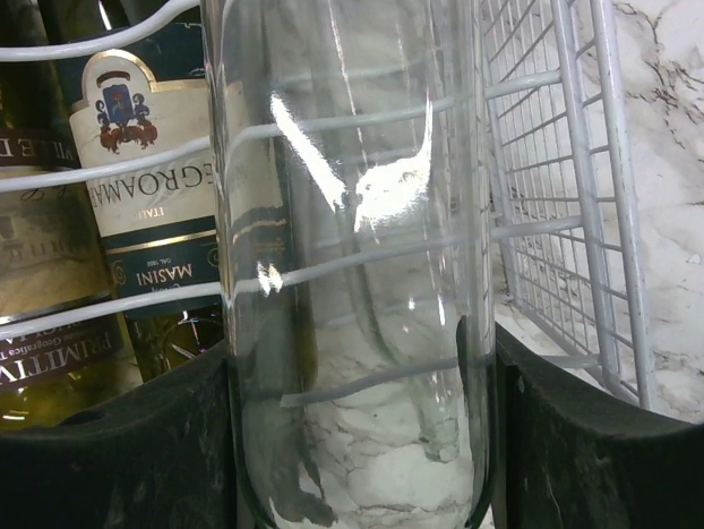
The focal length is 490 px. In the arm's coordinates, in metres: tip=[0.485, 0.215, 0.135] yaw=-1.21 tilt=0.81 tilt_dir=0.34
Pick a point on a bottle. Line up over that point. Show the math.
Bottle: pixel (7, 256)
Where the gripper would land: (378, 322)
Gap right in the picture ~ -0.143 m
Gap up in the picture ~ 0.020 m
Picture right, in the arm's axes = (cos(yaw), sin(yaw)) = (cos(-1.21), sin(-1.21)) = (0.353, -0.936)
Picture up, in the arm's axes = (-sin(yaw), cos(yaw)) = (0.936, 0.353)
Move = gap right * picture right + gap up * picture up = -0.143 * (0.353, -0.936) + 0.020 * (0.936, 0.353) = (-0.032, 0.141) m
Target = tip + move = (0.485, 0.215) + (-0.032, 0.141) = (0.453, 0.356) m
Length of the move = sqrt((-0.032)**2 + 0.141**2) = 0.145 m
Lined up before the move (within 0.02 m)? 0.145 >= 0.02, so no
